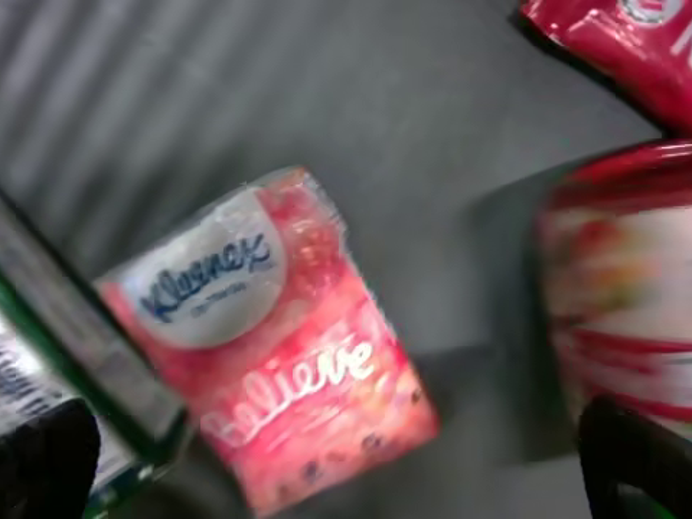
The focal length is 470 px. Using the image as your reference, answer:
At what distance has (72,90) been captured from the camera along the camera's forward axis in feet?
0.39

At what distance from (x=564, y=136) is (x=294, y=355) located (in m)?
0.09

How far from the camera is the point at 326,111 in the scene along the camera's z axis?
0.12 m

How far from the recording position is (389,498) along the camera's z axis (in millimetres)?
147

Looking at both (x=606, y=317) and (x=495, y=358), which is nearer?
(x=606, y=317)

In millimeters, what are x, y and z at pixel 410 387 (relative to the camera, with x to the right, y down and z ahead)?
(16, 31, 114)

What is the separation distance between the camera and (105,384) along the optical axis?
0.369 ft

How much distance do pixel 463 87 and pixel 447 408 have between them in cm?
9.3

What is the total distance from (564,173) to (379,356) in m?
0.07

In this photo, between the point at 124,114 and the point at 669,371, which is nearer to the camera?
the point at 669,371

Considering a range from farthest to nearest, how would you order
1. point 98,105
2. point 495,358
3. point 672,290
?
1. point 495,358
2. point 98,105
3. point 672,290

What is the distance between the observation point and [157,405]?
12.2 centimetres

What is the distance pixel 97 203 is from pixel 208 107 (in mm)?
40

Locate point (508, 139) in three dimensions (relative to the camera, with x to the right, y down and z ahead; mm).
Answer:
(44, -32, 127)

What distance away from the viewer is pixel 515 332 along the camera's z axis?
139mm

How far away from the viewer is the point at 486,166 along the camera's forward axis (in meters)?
0.13

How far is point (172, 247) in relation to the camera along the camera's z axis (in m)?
0.10

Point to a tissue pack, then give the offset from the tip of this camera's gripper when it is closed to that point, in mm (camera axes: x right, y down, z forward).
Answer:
(267,346), offset (-16, -14, 10)
